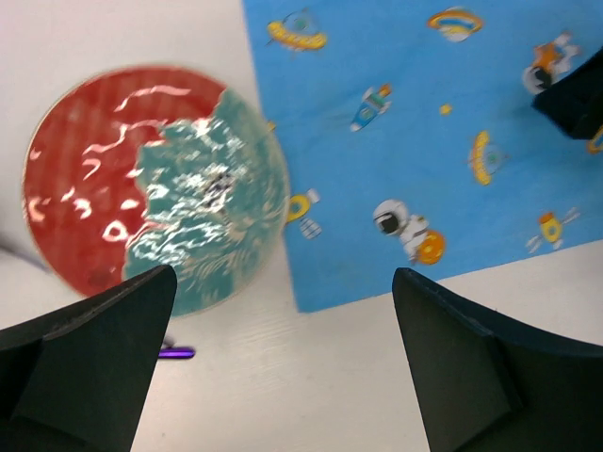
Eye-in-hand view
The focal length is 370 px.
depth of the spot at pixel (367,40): 362 millimeters.
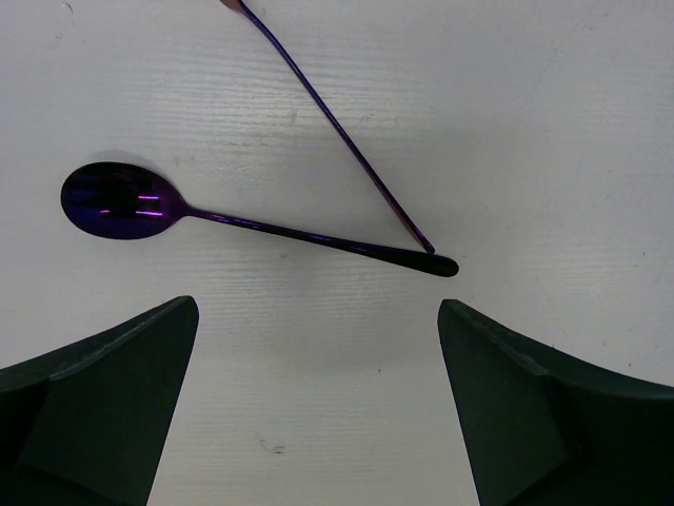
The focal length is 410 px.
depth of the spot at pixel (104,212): 196 millimeters.
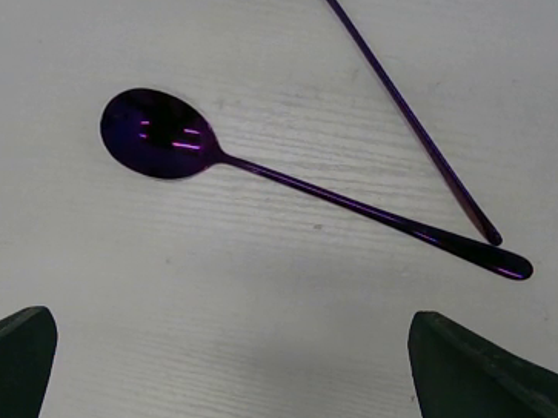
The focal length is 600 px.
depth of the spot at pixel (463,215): 281 millimeters.
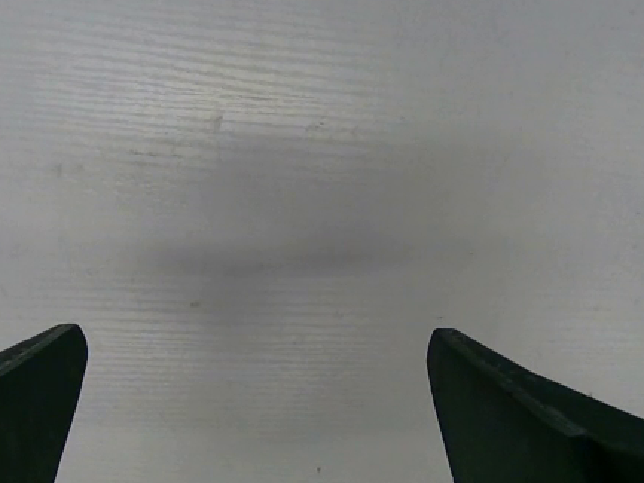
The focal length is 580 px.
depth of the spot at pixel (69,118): 217 millimeters.
